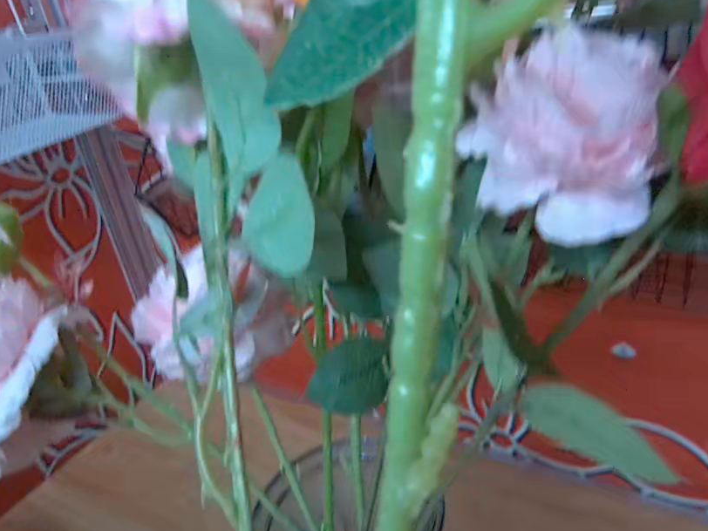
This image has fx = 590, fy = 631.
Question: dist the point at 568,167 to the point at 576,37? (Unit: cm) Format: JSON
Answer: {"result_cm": 4}

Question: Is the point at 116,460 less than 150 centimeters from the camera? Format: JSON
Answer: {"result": true}

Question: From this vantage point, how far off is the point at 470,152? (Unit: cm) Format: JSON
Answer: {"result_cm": 20}

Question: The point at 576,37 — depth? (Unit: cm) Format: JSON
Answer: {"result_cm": 18}

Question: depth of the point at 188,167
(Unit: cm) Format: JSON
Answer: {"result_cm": 24}

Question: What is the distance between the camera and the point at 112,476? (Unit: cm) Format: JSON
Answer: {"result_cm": 68}

